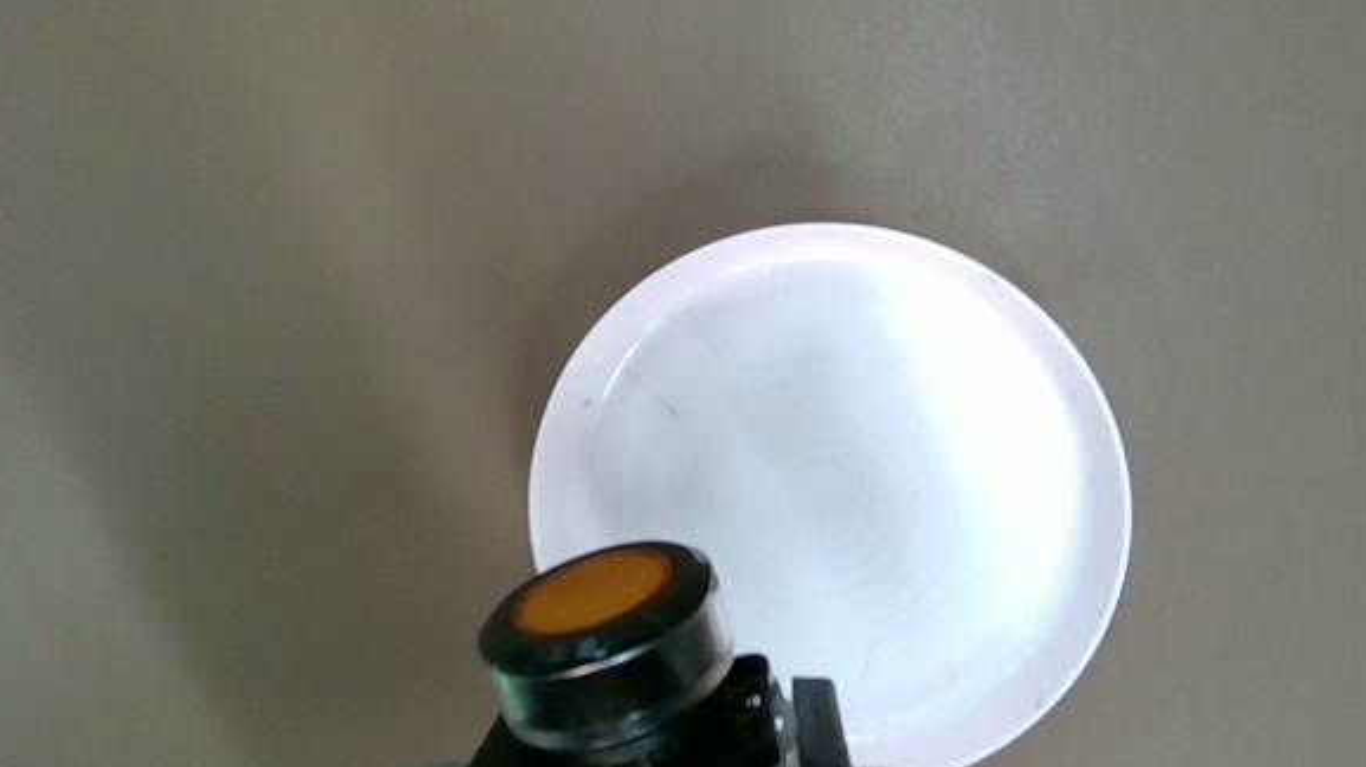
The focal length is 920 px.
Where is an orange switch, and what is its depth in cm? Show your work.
Position in the image: (607, 668)
Edges: (500, 695), (721, 619)
Apparent span = √((721 − 500)² + (695 − 619)²) = 234 px
Real span ≈ 3.2 cm
Depth = focal length × real span ÷ apparent span = 920 × 3.2 ÷ 234 = 12.6 cm
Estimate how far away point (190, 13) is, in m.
0.290
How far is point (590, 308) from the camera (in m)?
0.294
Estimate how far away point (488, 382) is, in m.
0.303
